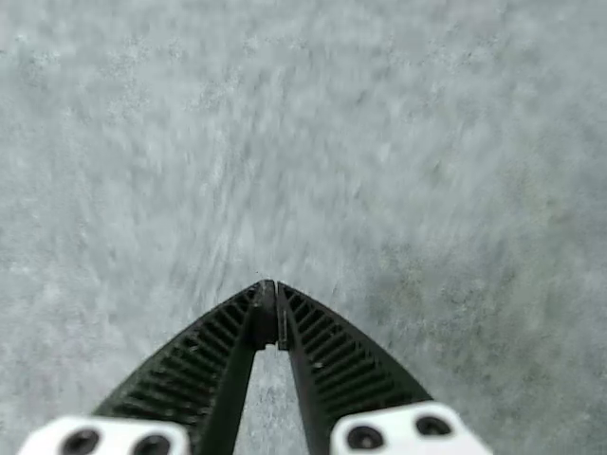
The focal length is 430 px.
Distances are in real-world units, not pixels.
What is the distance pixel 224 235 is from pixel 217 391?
10.6cm

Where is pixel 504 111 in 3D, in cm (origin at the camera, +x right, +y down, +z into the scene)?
(9.0, -4.7, 18.4)

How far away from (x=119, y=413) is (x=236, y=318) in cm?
4.0

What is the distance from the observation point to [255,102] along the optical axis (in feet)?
0.66

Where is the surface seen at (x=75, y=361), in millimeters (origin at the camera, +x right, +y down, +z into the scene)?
(-91, 59, 183)

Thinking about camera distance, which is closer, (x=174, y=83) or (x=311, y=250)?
(x=311, y=250)

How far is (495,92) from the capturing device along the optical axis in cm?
18.5

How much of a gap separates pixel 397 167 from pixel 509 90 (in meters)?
0.06

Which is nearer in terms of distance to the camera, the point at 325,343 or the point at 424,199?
the point at 325,343

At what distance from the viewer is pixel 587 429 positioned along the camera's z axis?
158 millimetres

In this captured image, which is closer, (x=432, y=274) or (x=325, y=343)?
(x=325, y=343)

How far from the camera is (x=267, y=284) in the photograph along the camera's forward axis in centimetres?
12.6

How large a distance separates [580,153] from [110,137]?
0.679 ft

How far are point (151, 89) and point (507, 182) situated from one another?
0.17 metres

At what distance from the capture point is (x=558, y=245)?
0.17 metres

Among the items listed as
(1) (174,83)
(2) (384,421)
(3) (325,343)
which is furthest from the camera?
(1) (174,83)

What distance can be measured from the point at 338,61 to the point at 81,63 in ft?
0.41

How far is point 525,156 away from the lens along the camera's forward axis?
0.588ft

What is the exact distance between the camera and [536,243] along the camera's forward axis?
17.4cm

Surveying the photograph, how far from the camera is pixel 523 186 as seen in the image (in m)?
0.18

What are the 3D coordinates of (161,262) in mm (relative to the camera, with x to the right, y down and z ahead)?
(-57, 17, 188)

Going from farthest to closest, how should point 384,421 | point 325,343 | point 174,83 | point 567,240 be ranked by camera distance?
point 174,83 → point 567,240 → point 325,343 → point 384,421

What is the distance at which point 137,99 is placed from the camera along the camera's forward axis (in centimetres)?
20.7
